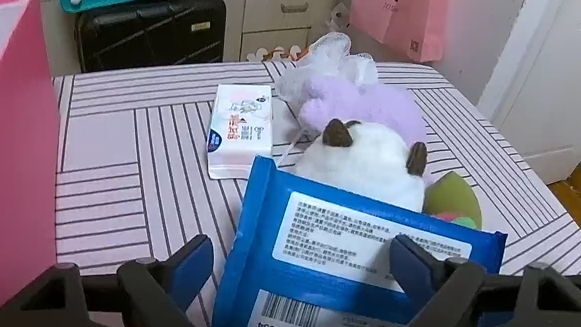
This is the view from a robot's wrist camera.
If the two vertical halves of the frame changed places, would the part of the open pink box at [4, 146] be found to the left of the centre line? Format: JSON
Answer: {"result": "no"}
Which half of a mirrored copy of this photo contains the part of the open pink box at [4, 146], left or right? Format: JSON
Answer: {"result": "right"}
